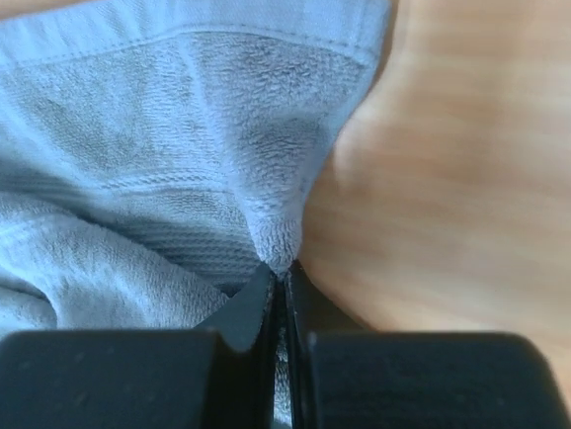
Comparing the point at (519, 207) with the point at (177, 137), the object at greater depth is the point at (177, 137).
The point at (53, 132) has a depth from the camera of 154 mm.
Measured from the camera, the closer of the point at (121, 290) and the point at (464, 181) is the point at (464, 181).
Measured in 3D, the distance from the point at (464, 181) to the point at (53, 132) is 155 mm.
